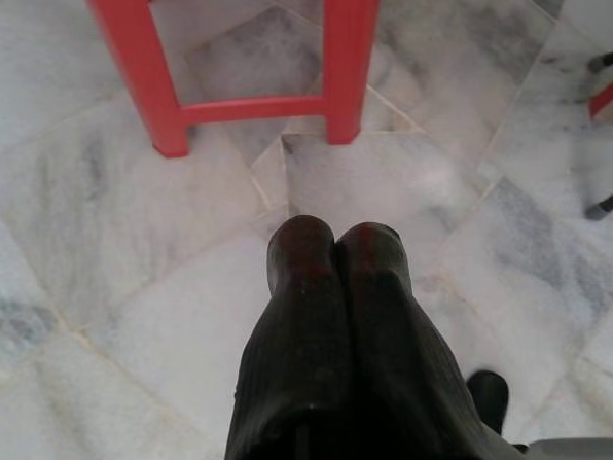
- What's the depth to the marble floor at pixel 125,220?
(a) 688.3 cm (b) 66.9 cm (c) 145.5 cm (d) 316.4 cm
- (b) 66.9 cm
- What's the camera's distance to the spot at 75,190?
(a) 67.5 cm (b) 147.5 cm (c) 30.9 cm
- (a) 67.5 cm
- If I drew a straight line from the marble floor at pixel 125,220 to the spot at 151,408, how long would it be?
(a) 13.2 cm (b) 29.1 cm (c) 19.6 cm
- (b) 29.1 cm
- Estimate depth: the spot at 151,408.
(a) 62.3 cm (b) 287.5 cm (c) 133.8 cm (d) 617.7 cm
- (a) 62.3 cm
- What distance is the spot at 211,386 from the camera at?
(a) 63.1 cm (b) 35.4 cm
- (a) 63.1 cm
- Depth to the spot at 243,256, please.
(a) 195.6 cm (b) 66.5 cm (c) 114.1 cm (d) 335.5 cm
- (b) 66.5 cm
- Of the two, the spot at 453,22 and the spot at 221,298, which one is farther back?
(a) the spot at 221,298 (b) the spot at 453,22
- (b) the spot at 453,22
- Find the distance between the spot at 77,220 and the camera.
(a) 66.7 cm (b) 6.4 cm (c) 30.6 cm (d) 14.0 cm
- (a) 66.7 cm
